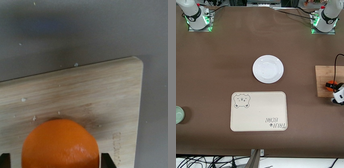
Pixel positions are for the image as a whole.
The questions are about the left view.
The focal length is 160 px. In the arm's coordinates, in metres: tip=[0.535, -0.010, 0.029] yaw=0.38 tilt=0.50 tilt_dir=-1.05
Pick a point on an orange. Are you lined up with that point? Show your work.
Orange: pixel (60, 154)
Going straight down, the gripper lands at: (55, 133)
Gap right in the picture ≈ 0.005 m
Gap up in the picture ≈ 0.038 m (as if seen from straight overhead; perspective puts the point's pixel below the landing spot)
Picture right, in the arm's axes = (cos(yaw), sin(yaw)) = (cos(0.38), sin(0.38)) = (0.929, 0.371)
Picture up, in the arm's axes = (-sin(yaw), cos(yaw)) = (-0.371, 0.929)
Move = gap right × picture right + gap up × picture up = 0.005 × (0.929, 0.371) + 0.038 × (-0.371, 0.929) = (-0.009, 0.037) m
Target = tip + move = (0.535, -0.010) + (-0.009, 0.037) = (0.526, 0.027) m
Distance to move = √((-0.009)² + 0.037²) = 0.038 m
Lined up (within 0.02 m)? 0.038 ≥ 0.02, so no
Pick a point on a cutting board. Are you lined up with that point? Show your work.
Cutting board: pixel (56, 104)
Going straight down, the gripper lands at: (55, 133)
Gap right in the picture ≈ 0.004 m
Gap up in the picture ≈ 0.053 m
Picture right, in the arm's axes = (cos(yaw), sin(yaw)) = (cos(0.38), sin(0.38)) = (0.929, 0.371)
Picture up, in the arm's axes = (-sin(yaw), cos(yaw)) = (-0.371, 0.929)
Move = gap right × picture right + gap up × picture up = 0.004 × (0.929, 0.371) + 0.053 × (-0.371, 0.929) = (-0.016, 0.051) m
Target = tip + move = (0.535, -0.010) + (-0.016, 0.051) = (0.519, 0.041) m
Distance to move = √((-0.016)² + 0.051²) = 0.053 m
Lined up (within 0.02 m)? 0.053 ≥ 0.02, so no
